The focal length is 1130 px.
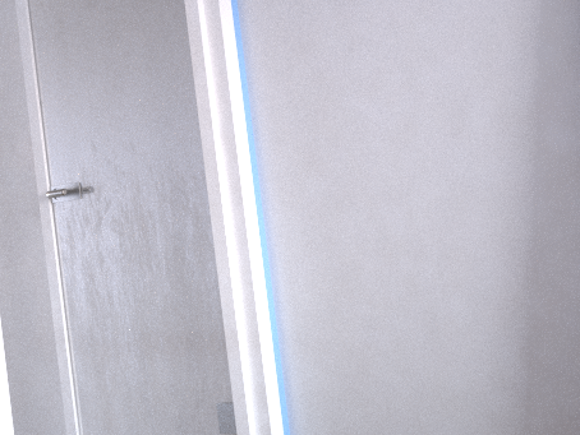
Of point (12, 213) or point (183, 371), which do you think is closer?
point (183, 371)

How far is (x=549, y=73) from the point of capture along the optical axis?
2930 millimetres

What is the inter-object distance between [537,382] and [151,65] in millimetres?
1673

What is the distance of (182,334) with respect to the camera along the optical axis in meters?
3.84

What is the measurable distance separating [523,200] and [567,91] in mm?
321

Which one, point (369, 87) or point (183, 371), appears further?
point (183, 371)

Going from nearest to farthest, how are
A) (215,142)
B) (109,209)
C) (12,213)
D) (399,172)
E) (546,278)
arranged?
(546,278) < (399,172) < (215,142) < (109,209) < (12,213)

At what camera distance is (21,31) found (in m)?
4.23

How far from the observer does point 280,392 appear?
12.1ft

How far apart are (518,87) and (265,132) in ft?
3.14

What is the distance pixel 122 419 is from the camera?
407 centimetres

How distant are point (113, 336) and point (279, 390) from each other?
0.72 m

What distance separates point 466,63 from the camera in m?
3.10

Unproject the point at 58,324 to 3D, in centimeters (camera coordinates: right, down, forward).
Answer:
(-86, 40, 424)

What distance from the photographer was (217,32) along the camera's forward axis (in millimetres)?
3633

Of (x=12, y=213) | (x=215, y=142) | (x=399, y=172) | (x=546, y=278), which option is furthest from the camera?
(x=12, y=213)

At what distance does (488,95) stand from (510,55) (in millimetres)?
126

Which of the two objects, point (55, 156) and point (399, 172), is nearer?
point (399, 172)

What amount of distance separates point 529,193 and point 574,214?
0.14 metres

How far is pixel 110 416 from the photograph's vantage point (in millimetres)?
4111

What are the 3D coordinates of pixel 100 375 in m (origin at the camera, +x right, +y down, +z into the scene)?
(-0.69, 0.57, 4.13)

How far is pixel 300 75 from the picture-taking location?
3.53 meters

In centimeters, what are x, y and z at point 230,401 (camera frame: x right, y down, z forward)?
(-19, 60, 373)
